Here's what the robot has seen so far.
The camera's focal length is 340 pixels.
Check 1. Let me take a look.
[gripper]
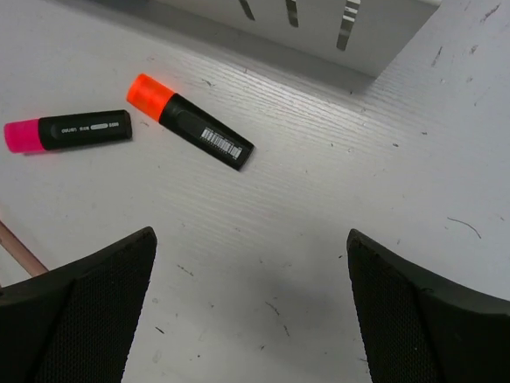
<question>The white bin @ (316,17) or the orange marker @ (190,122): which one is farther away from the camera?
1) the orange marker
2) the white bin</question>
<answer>1)</answer>
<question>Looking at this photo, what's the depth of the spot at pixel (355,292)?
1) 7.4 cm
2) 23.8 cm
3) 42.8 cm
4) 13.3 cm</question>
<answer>4)</answer>
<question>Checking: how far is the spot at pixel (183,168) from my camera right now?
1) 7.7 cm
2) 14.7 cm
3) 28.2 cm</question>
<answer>3)</answer>
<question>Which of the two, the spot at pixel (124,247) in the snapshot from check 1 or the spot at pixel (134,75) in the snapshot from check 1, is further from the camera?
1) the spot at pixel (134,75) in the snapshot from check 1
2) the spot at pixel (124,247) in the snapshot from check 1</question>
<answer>1)</answer>
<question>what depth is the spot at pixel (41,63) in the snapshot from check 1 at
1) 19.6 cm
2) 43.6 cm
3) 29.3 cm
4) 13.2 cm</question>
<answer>3)</answer>
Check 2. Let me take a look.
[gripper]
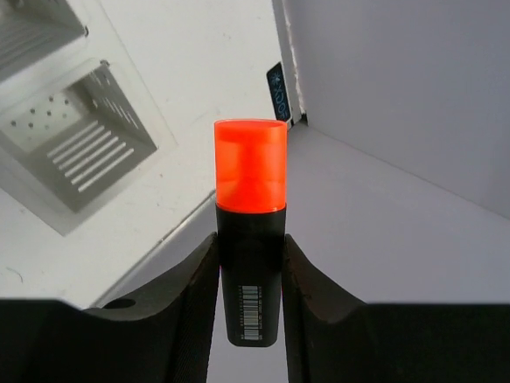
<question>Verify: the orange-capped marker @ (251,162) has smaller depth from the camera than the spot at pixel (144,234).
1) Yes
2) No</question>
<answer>1)</answer>
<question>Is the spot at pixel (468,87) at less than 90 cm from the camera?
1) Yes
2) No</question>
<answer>1)</answer>
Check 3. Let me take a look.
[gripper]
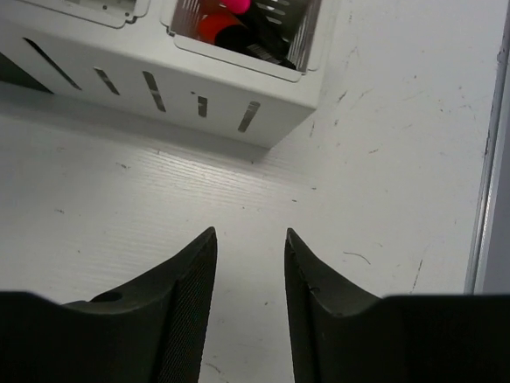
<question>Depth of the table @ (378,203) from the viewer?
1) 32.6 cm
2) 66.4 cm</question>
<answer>1)</answer>
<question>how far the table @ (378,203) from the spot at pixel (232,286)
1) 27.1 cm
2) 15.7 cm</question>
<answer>2)</answer>
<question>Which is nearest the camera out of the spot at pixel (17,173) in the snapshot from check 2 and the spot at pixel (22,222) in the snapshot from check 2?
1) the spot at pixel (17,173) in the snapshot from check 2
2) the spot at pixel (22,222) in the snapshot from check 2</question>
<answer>1)</answer>
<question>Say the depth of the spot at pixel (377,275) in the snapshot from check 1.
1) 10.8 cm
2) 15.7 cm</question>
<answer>1)</answer>
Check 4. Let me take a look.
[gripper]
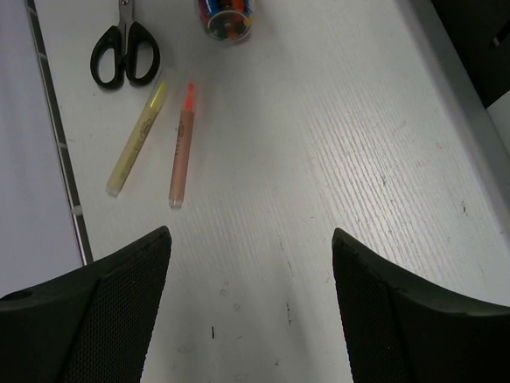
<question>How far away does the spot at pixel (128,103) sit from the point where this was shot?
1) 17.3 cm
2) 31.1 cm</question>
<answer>2)</answer>
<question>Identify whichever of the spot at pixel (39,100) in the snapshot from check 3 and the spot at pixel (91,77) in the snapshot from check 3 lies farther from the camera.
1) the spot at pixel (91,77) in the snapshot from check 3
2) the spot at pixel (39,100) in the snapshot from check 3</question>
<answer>2)</answer>
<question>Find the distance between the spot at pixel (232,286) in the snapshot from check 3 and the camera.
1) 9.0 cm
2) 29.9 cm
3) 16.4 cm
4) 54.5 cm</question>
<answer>2)</answer>
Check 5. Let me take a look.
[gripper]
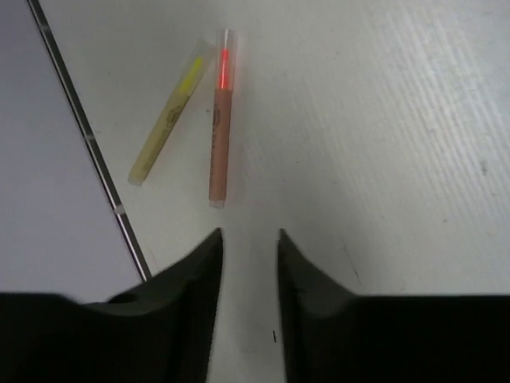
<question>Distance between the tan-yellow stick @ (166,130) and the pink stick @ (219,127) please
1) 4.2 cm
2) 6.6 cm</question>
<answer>1)</answer>
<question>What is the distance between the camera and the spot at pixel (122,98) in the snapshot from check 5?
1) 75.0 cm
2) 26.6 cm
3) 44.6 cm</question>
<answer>2)</answer>
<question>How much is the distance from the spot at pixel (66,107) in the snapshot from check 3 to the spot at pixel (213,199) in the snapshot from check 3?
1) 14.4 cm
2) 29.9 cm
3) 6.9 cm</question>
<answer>1)</answer>
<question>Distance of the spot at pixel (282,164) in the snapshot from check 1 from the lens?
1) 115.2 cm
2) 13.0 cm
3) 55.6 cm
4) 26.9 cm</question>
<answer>4)</answer>
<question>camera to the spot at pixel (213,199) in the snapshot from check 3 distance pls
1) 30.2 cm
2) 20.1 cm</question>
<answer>1)</answer>
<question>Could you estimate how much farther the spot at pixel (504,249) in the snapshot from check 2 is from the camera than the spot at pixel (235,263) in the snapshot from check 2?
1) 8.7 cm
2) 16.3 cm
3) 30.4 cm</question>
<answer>3)</answer>
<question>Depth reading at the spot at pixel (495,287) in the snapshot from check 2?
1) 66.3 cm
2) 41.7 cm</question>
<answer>2)</answer>
